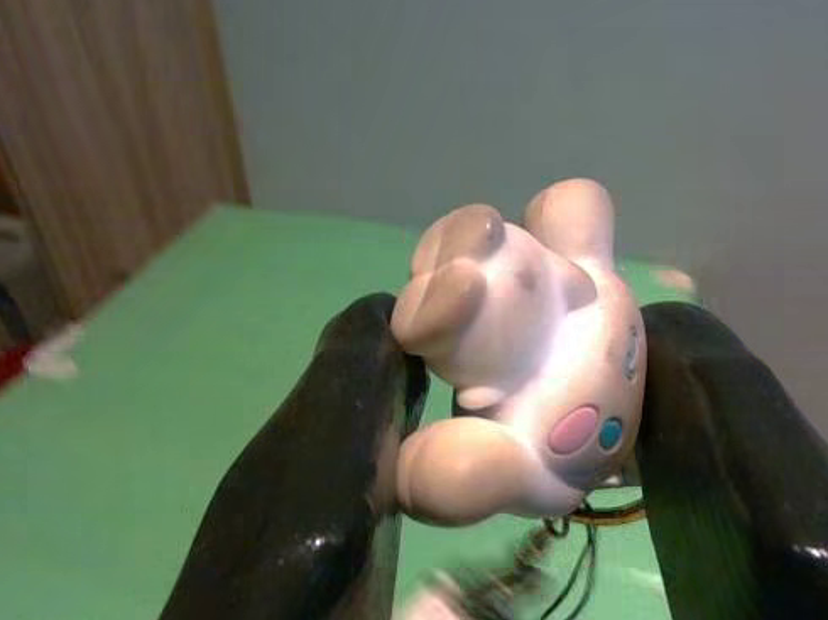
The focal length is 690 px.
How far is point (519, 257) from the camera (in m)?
0.078
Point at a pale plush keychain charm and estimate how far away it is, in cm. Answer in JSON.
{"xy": [521, 357], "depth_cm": 7.6}
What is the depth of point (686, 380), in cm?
7.4
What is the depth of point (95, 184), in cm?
89.1
